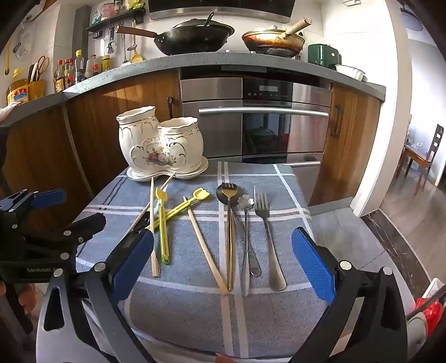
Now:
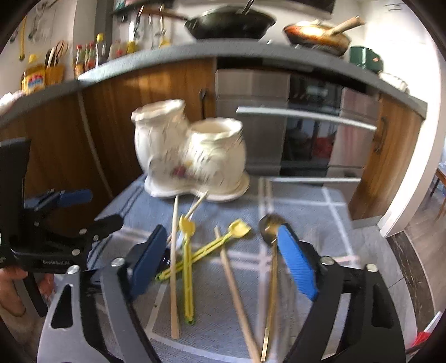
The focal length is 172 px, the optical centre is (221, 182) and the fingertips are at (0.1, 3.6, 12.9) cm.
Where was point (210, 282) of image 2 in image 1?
[181, 232]
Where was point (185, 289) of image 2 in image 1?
[161, 237]
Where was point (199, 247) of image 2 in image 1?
[171, 209]
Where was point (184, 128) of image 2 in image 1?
[155, 125]
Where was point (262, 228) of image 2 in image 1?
[219, 193]
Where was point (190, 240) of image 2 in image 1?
[164, 204]
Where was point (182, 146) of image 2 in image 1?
[155, 137]
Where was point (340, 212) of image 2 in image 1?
[289, 179]
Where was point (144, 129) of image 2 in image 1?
[127, 126]
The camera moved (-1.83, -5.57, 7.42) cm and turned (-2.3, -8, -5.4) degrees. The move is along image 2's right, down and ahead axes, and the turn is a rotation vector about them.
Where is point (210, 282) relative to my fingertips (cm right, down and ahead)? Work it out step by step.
In image 1: (181, 232)
Lens distortion: too large to triangulate
Depth by eye ≈ 17.2 cm
Right of the camera ≈ -1.2 cm
Down from the camera ≈ 11.3 cm
From the fingertips = (right, down, depth) - fingertips = (-1.2, 11.3, 17.2) - (0.1, 3.6, 12.9) = (-1.3, 7.7, 4.3) cm
Is that point where the fingertips would close? no
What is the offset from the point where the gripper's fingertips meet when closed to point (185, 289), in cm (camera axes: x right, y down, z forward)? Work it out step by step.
In image 1: (161, 237)
Lens distortion: too large to triangulate
Depth by eye ≈ 15.5 cm
Right of the camera ≈ -3.8 cm
Down from the camera ≈ 11.4 cm
From the fingertips = (right, down, depth) - fingertips = (-3.8, 11.4, 15.5) - (0.1, 3.6, 12.9) = (-3.9, 7.8, 2.6) cm
Is that point where the fingertips would close? no
